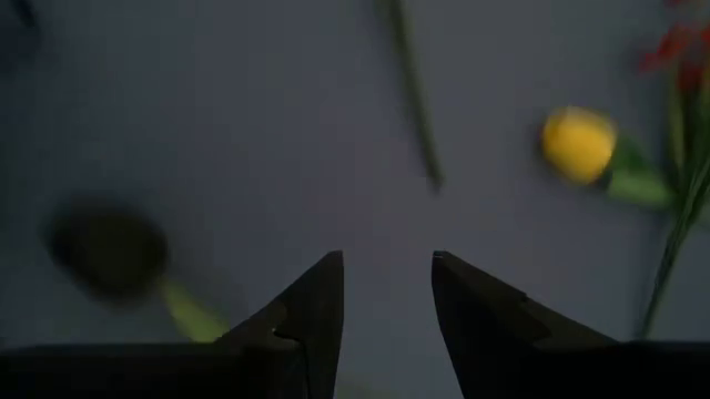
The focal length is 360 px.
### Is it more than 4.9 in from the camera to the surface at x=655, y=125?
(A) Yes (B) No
(A) Yes

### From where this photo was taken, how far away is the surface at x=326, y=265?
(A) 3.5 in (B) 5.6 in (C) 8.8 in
(A) 3.5 in

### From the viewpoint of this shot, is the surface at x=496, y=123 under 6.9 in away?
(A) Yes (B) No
(B) No

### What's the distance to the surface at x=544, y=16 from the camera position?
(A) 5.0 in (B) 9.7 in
(B) 9.7 in

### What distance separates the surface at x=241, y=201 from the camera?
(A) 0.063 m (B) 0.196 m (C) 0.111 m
(B) 0.196 m

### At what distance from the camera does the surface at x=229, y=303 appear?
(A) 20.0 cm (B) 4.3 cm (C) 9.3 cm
(A) 20.0 cm

